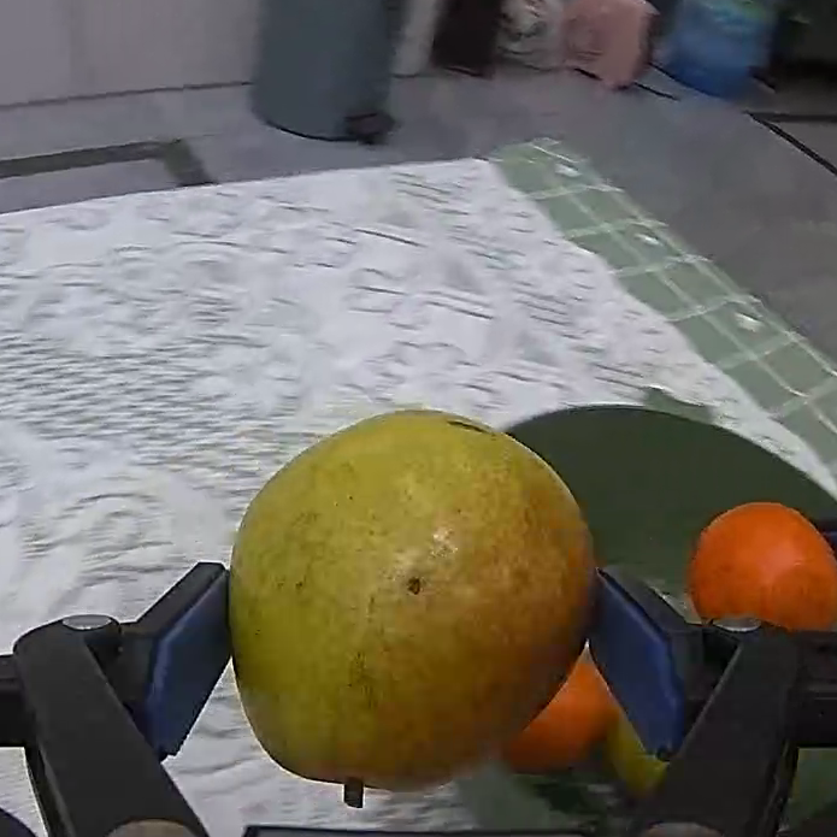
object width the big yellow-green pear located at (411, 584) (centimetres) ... 5.7
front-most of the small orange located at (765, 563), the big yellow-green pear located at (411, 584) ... big yellow-green pear
